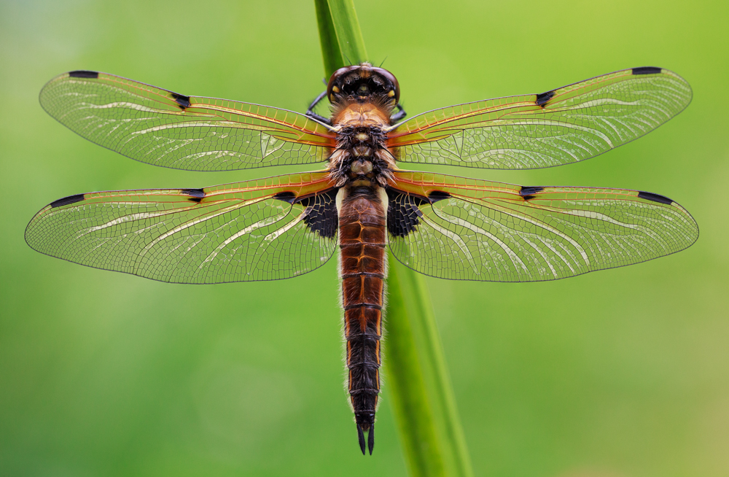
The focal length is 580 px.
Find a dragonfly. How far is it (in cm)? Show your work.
Pixel: (361, 190)
Opposite edges: (35, 216), (673, 200)
Size in pixels = sqrt((673 - 35)**2 + (216 - 200)**2) = 638 px
True size ~ 7.1 cm
Distance from the camera = focal length * true size / size in pixels = 580 * 7.1 / 638 = 6.5 cm
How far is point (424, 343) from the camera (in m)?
0.05
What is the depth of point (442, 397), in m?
0.05
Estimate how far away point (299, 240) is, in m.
0.07
